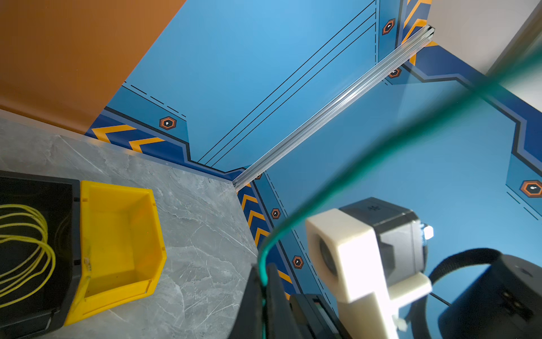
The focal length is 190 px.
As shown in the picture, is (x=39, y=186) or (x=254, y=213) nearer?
(x=39, y=186)

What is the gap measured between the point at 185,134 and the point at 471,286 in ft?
2.073

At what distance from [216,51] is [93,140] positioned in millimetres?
354

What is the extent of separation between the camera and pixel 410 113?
0.667 m

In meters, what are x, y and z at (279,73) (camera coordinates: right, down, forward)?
(0.047, -0.263, 0.572)

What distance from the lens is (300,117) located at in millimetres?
783

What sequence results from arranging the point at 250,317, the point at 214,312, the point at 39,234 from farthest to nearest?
the point at 214,312
the point at 39,234
the point at 250,317

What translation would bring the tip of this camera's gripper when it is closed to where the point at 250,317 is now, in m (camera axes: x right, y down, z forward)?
(-0.003, -0.005, -0.033)

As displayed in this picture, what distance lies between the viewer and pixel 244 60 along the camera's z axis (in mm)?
495

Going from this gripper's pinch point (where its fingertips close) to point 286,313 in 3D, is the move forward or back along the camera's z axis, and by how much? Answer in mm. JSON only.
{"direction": "back", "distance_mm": 30}

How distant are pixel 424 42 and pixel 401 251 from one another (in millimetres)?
918

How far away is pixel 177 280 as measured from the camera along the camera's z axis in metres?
0.428

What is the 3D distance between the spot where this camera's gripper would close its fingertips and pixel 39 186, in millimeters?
364

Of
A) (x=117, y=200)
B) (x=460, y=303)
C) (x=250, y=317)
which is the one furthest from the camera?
(x=117, y=200)

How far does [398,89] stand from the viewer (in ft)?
2.309

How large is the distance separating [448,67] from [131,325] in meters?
1.071

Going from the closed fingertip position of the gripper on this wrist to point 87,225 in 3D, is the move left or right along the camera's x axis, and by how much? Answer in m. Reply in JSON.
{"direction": "left", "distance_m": 0.260}

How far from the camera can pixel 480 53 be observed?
0.609 m

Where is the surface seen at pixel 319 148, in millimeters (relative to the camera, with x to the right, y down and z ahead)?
(232, -71, 803)

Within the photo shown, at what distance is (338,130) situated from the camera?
2.558 feet

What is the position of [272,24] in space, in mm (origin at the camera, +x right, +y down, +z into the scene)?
(21, -317, 453)

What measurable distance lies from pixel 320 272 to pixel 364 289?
0.024 m

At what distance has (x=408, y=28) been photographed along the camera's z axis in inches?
25.90

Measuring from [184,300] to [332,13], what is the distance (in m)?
0.742

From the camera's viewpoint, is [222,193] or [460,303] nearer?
[460,303]

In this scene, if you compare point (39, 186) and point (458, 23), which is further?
point (458, 23)

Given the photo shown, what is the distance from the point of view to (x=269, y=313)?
64 mm
